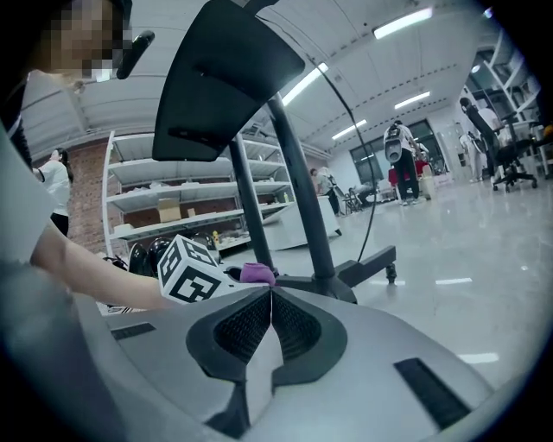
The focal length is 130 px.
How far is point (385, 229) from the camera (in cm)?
98.2
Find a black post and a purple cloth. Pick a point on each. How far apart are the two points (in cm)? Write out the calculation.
Black post: pixel (244, 181), depth ~ 41.7 cm
Purple cloth: pixel (254, 272), depth ~ 25.2 cm
Difference in the image plane ~ 24.3 cm
Depth difference = 41.7 - 25.2 = 16.5 cm
Total distance = sqrt(difference in the image plane**2 + depth difference**2) = sqrt(24.3**2 + 16.5**2) = 29.4 cm
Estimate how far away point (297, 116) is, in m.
3.076
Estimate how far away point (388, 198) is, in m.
4.109
